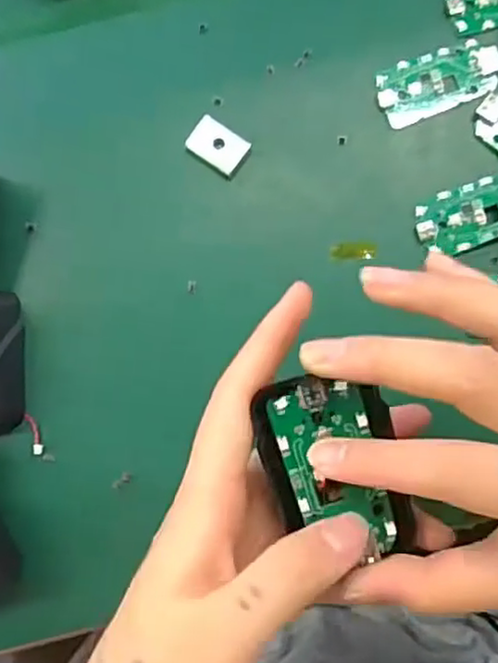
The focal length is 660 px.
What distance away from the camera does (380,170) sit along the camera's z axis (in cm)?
33.8

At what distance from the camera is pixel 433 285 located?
0.656 feet

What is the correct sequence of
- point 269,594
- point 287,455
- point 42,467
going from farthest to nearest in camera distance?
point 42,467, point 287,455, point 269,594

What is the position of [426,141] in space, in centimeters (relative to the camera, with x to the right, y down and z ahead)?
(9.1, -9.8, 33.7)

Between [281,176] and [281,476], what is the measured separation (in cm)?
17.6

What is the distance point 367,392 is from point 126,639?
0.110m

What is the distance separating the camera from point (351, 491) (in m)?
0.219

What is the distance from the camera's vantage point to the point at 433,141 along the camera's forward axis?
1.105 feet

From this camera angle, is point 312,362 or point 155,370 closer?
point 312,362

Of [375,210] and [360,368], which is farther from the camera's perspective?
[375,210]

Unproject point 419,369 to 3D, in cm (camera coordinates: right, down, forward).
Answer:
(5.0, 1.1, 18.9)

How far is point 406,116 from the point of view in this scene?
33.8cm

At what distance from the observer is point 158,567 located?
0.208 metres

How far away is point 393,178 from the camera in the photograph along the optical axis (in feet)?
1.105

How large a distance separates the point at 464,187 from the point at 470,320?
0.509 ft

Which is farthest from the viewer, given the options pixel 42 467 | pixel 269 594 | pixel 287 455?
pixel 42 467

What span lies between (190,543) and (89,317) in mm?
160

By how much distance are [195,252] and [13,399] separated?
0.374 ft

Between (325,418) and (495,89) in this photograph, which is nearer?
(325,418)

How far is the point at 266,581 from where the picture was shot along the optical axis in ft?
0.633

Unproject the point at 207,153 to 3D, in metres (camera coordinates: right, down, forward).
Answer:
(-0.021, -0.090, 0.334)

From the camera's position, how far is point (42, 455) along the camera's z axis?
32.5 cm

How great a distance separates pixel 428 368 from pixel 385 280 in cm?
3.2
